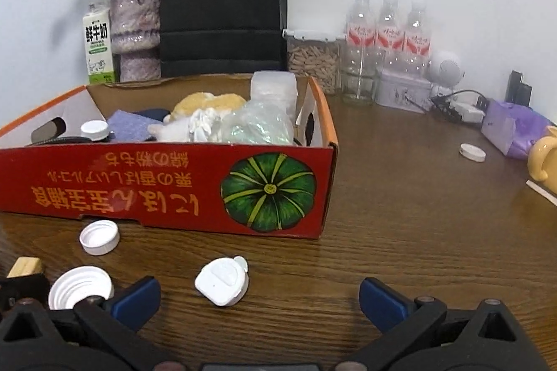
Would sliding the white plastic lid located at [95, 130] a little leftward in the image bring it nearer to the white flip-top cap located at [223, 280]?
no
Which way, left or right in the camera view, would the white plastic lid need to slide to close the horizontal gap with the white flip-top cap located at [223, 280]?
right
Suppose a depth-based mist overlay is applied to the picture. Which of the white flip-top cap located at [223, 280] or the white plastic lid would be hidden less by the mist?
the white flip-top cap
